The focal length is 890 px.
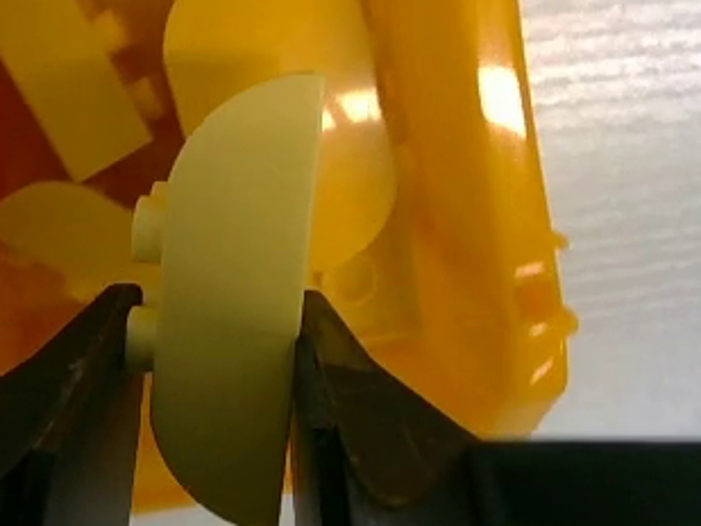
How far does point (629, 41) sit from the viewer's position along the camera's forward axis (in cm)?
21.2

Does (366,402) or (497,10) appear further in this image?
(497,10)

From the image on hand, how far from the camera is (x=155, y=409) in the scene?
122 millimetres

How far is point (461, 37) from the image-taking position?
0.137 meters

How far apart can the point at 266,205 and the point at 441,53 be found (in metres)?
0.048

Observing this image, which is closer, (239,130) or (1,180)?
(239,130)

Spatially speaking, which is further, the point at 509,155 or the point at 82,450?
the point at 509,155

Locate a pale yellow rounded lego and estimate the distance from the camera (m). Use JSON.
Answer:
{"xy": [239, 218], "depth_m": 0.120}

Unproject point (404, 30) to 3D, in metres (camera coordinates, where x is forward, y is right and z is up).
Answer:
(0.174, 0.010, 0.046)

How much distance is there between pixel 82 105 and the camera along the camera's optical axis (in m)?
0.174

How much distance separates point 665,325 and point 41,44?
163 millimetres

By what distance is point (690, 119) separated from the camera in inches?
8.55

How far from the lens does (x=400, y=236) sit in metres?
0.200

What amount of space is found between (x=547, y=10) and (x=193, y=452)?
5.45 inches

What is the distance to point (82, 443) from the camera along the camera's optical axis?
0.301 feet

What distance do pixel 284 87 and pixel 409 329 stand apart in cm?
10.4

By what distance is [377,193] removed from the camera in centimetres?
17.1

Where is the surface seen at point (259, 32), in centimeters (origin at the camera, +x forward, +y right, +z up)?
(16.0, -1.7, 4.2)
